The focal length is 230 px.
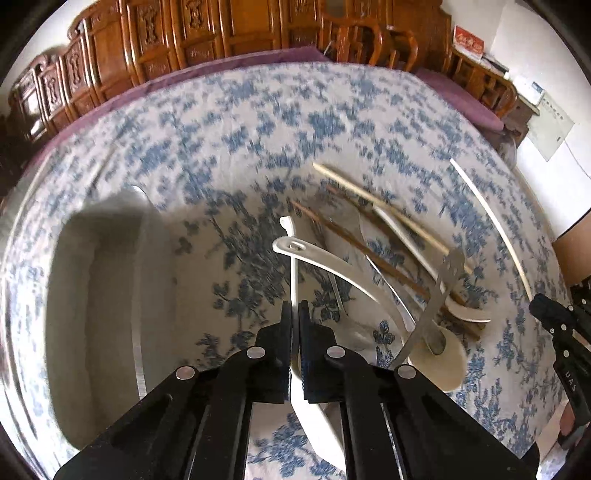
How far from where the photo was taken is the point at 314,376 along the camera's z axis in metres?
0.071

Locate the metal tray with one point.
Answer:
(92, 295)

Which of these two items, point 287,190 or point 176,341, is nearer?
point 176,341

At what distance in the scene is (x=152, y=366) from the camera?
0.102 meters

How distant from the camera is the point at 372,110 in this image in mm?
291

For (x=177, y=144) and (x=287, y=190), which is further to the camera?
(x=177, y=144)

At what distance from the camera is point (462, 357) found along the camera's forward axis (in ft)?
0.434

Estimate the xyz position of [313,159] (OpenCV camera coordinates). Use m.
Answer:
(0.019, -0.099, 0.231)

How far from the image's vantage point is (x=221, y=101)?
29.7 centimetres

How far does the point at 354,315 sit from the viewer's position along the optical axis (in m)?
0.162

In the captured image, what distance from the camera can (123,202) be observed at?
0.495 ft

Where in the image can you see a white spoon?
(317, 424)

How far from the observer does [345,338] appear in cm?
15.4

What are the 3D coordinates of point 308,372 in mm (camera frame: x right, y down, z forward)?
(5, 43, 72)

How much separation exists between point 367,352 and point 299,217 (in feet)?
0.409

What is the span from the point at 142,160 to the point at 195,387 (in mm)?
300

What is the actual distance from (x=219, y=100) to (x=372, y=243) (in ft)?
1.072

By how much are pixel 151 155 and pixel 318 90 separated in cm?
28.3

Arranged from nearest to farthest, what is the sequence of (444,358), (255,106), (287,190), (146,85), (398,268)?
(444,358), (398,268), (287,190), (255,106), (146,85)
